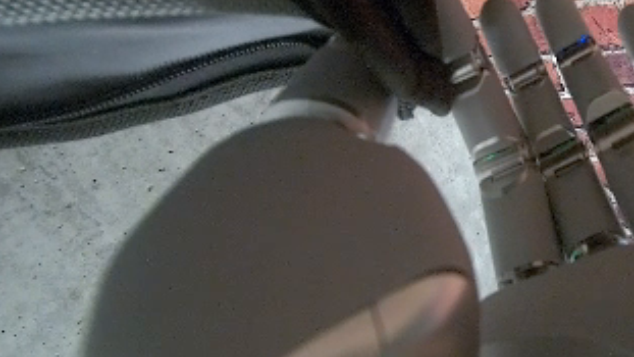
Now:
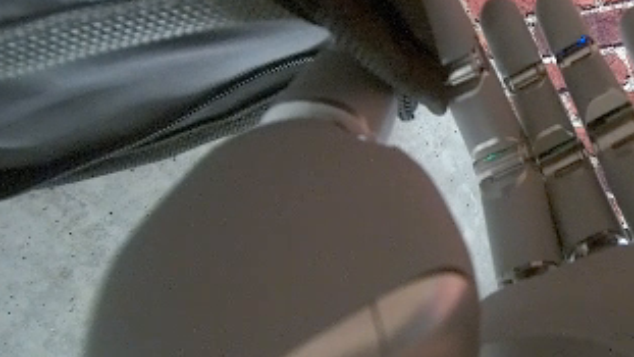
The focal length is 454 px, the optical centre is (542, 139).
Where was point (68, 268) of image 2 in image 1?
[78, 289]
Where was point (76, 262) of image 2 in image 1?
[87, 283]
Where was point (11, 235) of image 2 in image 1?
[24, 256]
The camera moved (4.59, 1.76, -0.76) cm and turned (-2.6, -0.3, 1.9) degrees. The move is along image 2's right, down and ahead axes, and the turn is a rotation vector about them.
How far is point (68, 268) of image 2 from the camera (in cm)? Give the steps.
Same point in image 1: (78, 289)
Lens distortion: small, but non-square pixels can throw off triangulation
Depth by eye: about 68.5 cm
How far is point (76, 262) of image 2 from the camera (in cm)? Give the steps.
Same point in image 1: (87, 283)
Lens distortion: small, but non-square pixels can throw off triangulation
Depth by eye: about 69.1 cm
